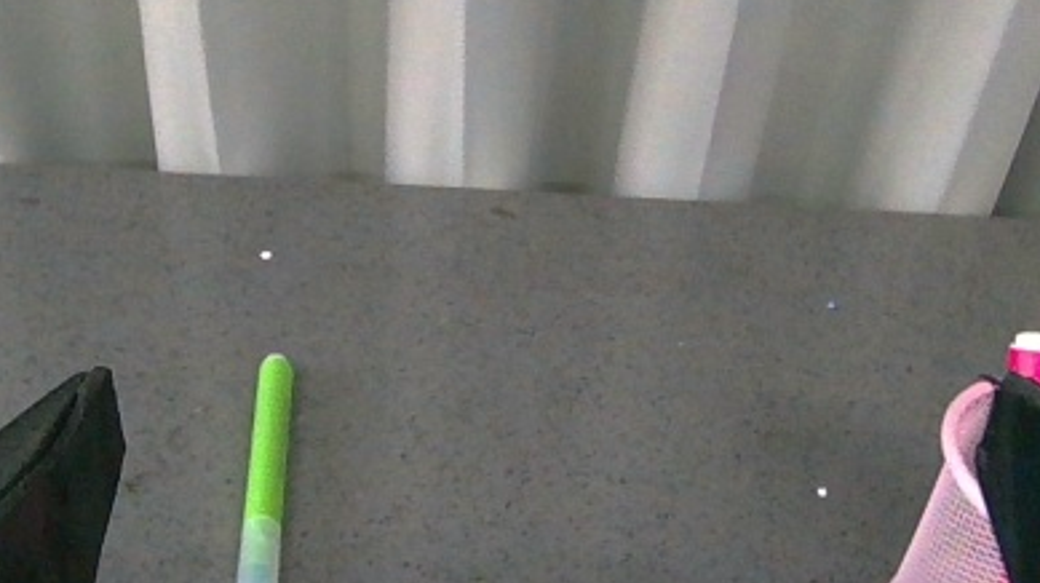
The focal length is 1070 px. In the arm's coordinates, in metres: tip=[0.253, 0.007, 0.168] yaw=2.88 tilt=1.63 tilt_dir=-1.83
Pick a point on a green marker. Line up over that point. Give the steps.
Green marker: pixel (263, 480)
Spot straight below the gripper: below the image
Offset right in the image ≈ -0.076 m
Offset up in the image ≈ 0.261 m
Image right, in the arm's axes = (cos(yaw), sin(yaw)) = (cos(2.88), sin(2.88)) = (-0.966, 0.259)
Image up, in the arm's axes = (-sin(yaw), cos(yaw)) = (-0.259, -0.966)
Move = offset right · image right + offset up · image up = -0.076 · (-0.966, 0.259) + 0.261 · (-0.259, -0.966) = (0.006, -0.272) m
Goal = tip + move = (0.253, 0.007) + (0.006, -0.272) = (0.259, -0.265) m
Distance to move = √(0.006² + (-0.272)²) = 0.272 m
Lined up already (within 0.02 m)? 0.272 ≥ 0.02, so no
